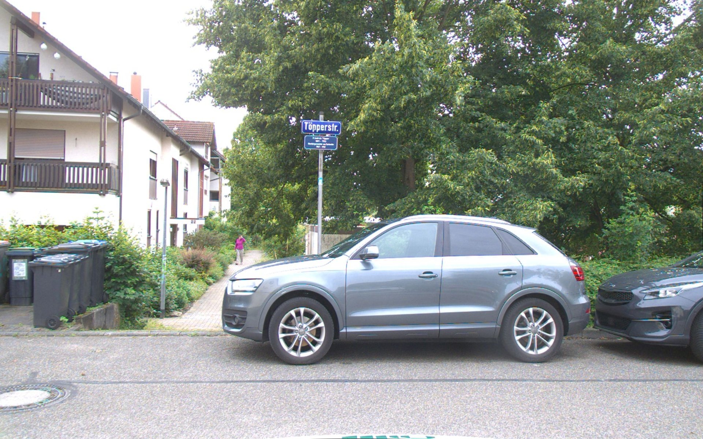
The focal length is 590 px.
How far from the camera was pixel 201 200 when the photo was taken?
44.0 meters

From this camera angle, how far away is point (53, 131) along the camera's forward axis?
22.5 meters

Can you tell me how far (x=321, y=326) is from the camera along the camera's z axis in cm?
623

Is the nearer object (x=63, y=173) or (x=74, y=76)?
(x=63, y=173)

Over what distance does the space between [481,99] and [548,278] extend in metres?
5.98

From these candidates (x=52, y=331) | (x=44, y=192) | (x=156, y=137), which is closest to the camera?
(x=52, y=331)

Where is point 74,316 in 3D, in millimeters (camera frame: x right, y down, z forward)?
(-4115, 1404, 8610)

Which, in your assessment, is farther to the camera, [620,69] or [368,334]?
[620,69]

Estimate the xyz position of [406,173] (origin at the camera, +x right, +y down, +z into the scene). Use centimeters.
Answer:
(109, -89, 1305)

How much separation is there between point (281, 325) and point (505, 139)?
6.52 m

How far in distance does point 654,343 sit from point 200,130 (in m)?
43.2

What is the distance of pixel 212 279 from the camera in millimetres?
24220

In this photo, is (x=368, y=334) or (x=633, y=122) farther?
(x=633, y=122)

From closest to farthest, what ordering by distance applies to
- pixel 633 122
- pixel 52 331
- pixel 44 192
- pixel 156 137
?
pixel 52 331, pixel 633 122, pixel 44 192, pixel 156 137

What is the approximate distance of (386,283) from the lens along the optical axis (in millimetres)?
6365

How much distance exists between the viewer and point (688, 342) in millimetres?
6528

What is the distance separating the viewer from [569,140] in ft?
38.8

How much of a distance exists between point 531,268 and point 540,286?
0.22 metres

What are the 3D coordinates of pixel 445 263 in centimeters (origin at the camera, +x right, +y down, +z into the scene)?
(96, 49, 644)

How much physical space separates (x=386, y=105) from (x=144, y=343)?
488 cm

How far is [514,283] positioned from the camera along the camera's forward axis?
650 cm

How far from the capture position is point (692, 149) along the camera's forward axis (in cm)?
1294

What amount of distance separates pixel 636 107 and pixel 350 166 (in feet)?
19.0
